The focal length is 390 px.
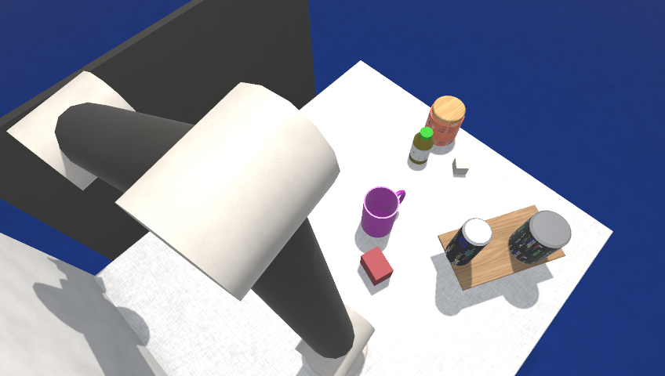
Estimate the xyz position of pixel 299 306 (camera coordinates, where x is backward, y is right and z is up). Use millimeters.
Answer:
(-375, -32, -114)

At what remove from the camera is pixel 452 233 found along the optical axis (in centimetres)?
82.9

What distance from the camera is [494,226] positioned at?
0.83m

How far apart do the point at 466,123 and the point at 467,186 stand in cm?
97.5

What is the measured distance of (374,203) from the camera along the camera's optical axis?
0.91 metres

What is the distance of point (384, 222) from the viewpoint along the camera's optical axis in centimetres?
82.0

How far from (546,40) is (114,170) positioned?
7.629 ft

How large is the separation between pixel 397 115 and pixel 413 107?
52 millimetres

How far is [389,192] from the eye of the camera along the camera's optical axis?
0.84 metres

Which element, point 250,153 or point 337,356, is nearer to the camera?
point 250,153

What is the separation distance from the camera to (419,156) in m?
0.96

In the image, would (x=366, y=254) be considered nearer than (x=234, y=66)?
Yes

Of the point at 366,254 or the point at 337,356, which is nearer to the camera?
the point at 337,356

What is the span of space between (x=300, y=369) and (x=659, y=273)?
1.50 metres

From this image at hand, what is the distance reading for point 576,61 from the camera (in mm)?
2003

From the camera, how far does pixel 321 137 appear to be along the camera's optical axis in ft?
0.80

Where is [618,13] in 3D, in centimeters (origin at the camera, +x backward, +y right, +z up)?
(-215.6, 157.5, 96.1)
